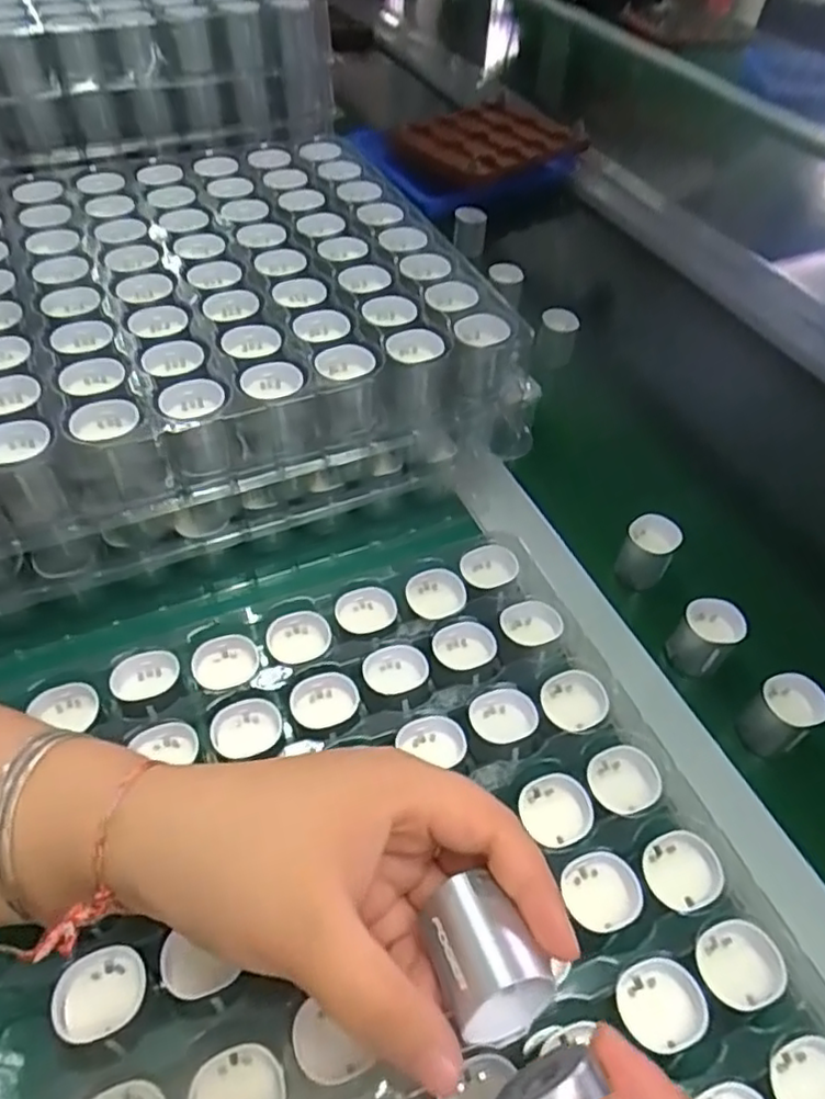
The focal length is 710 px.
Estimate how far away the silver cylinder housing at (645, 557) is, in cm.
42.8
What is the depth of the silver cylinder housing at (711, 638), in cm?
38.9
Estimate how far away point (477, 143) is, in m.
0.799
